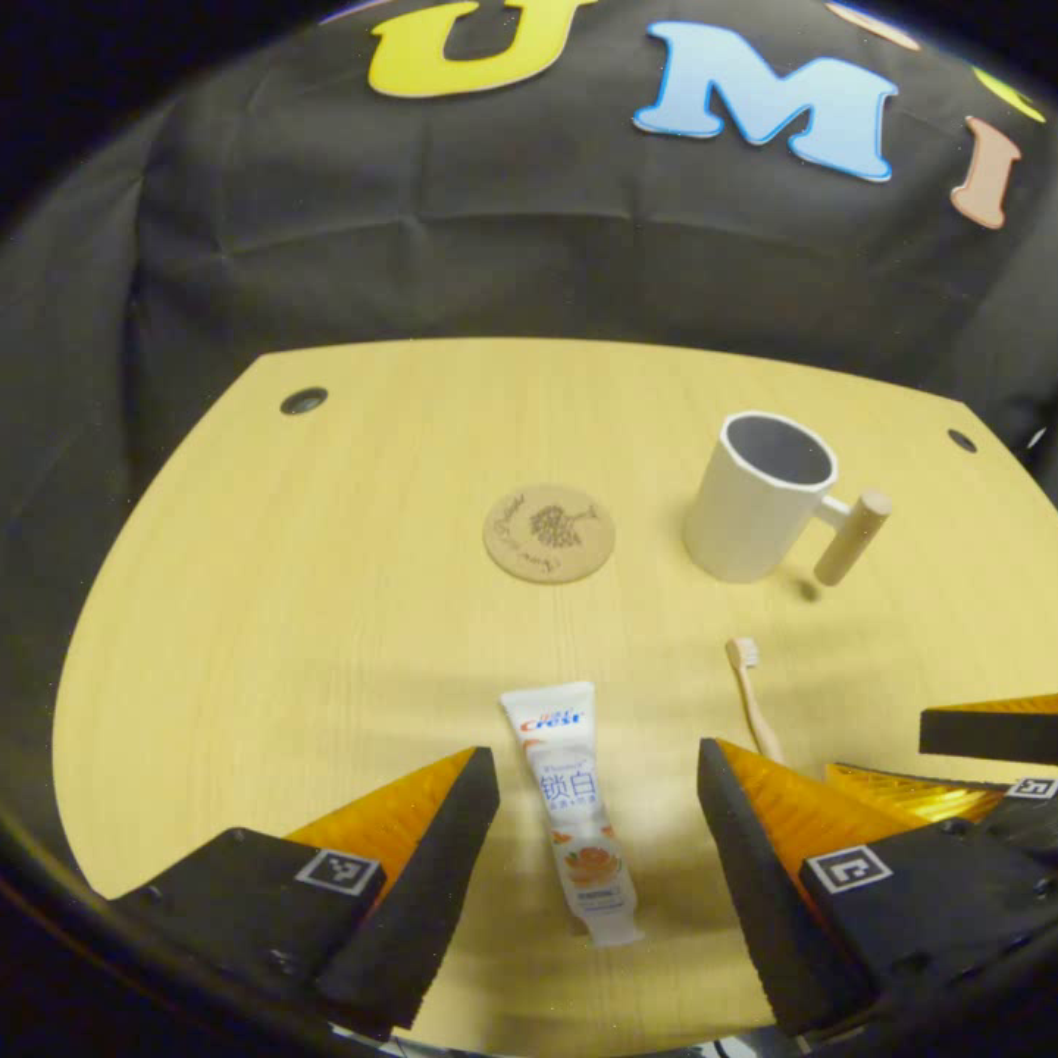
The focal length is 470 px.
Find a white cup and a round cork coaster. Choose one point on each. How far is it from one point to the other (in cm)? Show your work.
White cup: at (753, 487), depth ≈ 25.4 cm
Round cork coaster: at (550, 523), depth ≈ 32.6 cm
Gap in the image plane ≈ 12.2 cm
Depth gap = 32.6 - 25.4 = 7.2 cm
Distance = √(gap in the image plane² + depth gap²) = √(12.2² + 7.2²) = 14.2 cm
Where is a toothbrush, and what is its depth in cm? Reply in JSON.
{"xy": [739, 648], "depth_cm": 27.0}
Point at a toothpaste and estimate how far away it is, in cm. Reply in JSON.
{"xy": [550, 710], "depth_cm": 22.8}
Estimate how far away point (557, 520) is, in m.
0.328
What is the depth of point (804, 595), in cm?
30.8
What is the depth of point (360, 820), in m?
0.085
